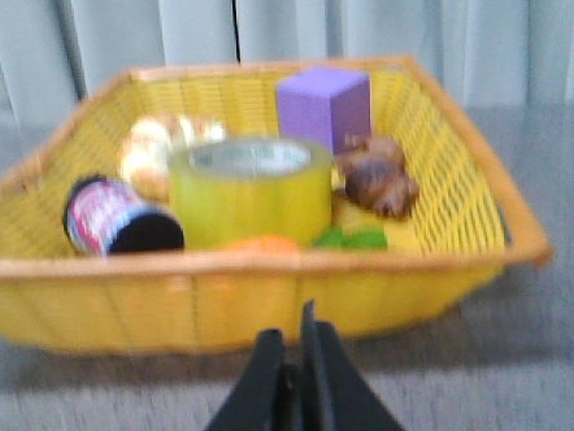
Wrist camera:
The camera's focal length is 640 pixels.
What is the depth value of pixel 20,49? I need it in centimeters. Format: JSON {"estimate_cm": 74.7}
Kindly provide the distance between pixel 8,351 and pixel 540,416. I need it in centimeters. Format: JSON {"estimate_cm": 25.9}
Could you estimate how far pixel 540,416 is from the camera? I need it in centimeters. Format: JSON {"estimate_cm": 26.5}
